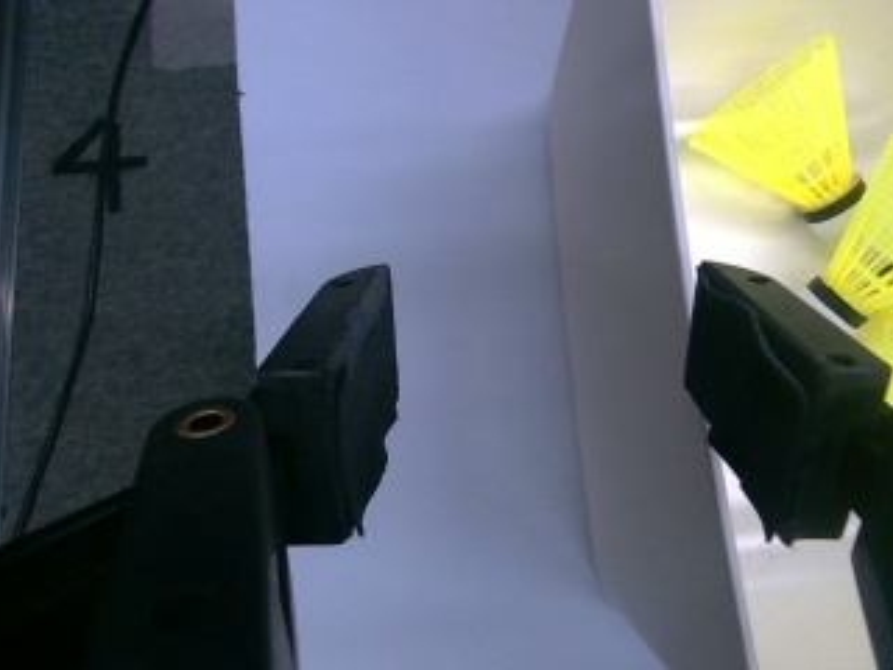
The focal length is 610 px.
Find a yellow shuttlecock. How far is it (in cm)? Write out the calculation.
Position in the image: (774, 132)
Edge pixels: (756, 83), (846, 207)
Size in the image = sqrt((846 - 756)^2 + (207 - 83)^2) = 153 px
Physical size: about 6.4 cm
Distance from the camera = focal length * physical size / size in the image = 610 * 6.4 / 153 = 25.5 cm
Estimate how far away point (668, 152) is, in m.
0.119
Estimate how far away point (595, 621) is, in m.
0.243
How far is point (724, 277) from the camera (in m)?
0.098
